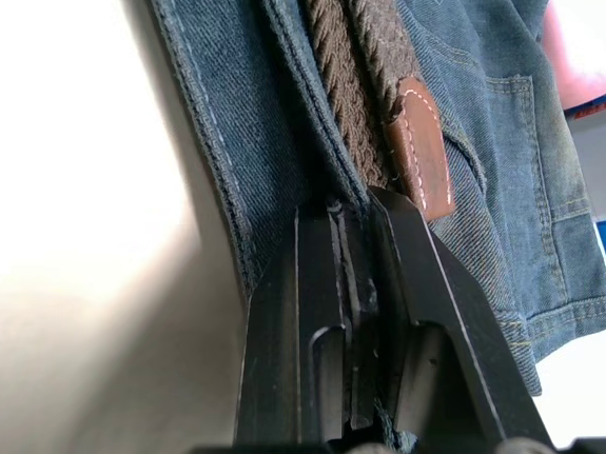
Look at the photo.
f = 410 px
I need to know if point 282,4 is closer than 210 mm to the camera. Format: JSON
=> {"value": true}
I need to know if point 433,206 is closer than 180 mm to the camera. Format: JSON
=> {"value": true}
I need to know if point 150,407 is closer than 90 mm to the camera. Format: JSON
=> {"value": true}
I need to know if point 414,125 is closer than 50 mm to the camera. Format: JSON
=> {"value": false}
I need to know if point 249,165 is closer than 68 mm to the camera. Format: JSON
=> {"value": false}
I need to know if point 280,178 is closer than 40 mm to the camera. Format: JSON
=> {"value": false}
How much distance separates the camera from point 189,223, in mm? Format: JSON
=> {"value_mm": 83}
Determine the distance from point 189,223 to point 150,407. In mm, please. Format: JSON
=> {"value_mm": 34}
